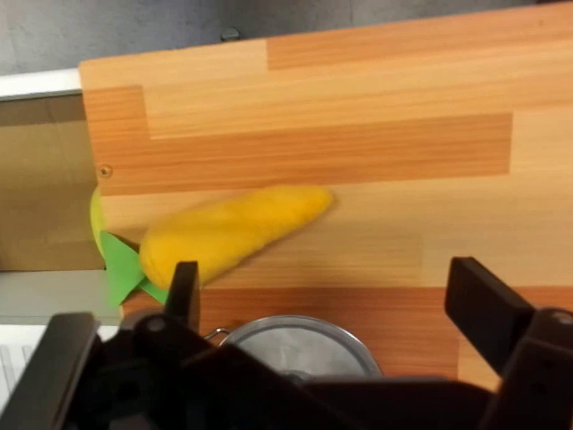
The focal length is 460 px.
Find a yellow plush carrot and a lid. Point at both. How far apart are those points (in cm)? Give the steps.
Yellow plush carrot: at (212, 235), depth ~ 23.8 cm
Lid: at (312, 339), depth ~ 23.4 cm
Offset across the image ~ 7.4 cm
Depth offset = 23.8 - 23.4 = 0.4 cm
Distance = sqrt(offset across the image**2 + depth offset**2) = sqrt(7.4**2 + 0.4**2) = 7.4 cm
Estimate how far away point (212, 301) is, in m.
0.283
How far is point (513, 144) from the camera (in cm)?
23.4
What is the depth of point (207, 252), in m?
0.240
